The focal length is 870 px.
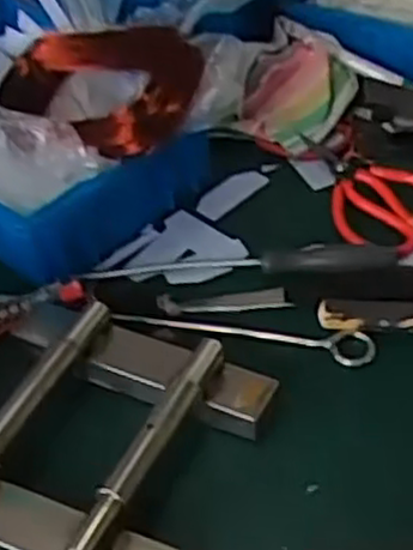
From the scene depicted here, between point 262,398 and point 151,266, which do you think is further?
point 151,266

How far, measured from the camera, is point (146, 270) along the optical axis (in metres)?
0.684

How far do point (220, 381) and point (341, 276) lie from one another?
0.136m

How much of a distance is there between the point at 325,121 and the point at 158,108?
0.153 metres

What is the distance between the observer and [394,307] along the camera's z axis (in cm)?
62.4

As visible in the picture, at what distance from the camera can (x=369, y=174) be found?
0.719m

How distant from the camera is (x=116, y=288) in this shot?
671mm

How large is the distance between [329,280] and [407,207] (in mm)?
101

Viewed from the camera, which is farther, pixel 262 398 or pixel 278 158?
pixel 278 158

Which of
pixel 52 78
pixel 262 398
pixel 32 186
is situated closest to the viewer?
pixel 262 398

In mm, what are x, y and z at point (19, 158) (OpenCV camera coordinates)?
(-130, -80, 632)

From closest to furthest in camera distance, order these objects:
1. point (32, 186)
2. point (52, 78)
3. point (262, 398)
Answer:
point (262, 398) < point (32, 186) < point (52, 78)

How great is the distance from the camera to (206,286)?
2.174 feet

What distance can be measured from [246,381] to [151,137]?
0.210 metres

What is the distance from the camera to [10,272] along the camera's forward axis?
68.2 cm

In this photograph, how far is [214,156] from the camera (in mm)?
751

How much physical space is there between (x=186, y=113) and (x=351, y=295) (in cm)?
18.7

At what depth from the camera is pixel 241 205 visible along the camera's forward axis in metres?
0.732

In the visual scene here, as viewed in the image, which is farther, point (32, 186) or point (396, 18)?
point (396, 18)

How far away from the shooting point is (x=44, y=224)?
0.637 m

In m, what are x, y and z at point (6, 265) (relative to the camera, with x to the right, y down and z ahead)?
(-0.152, -0.006, 0.684)

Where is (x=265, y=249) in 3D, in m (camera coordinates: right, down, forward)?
(0.046, -0.019, 0.681)

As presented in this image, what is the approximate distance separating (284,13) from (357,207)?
0.757 ft
